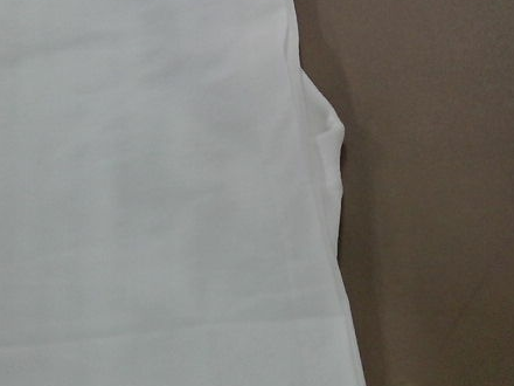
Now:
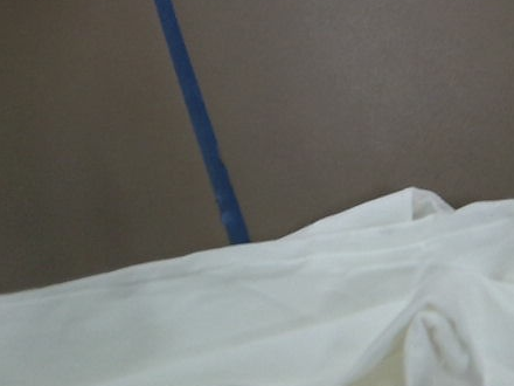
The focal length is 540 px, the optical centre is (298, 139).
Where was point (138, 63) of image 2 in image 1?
out of view
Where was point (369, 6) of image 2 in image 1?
out of view
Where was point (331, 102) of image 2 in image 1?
out of view
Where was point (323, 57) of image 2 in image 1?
out of view
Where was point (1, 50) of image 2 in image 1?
out of view
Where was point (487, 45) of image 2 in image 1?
out of view
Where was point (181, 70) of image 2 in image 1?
out of view
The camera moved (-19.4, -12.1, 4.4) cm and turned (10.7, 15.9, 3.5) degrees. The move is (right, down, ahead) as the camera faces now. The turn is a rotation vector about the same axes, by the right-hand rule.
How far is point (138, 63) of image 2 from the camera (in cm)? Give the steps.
Same point in image 1: out of view, so can't triangulate
Estimated depth ≈ 31.4 cm
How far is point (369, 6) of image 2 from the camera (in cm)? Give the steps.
Same point in image 1: out of view, so can't triangulate
Estimated depth ≈ 31.7 cm
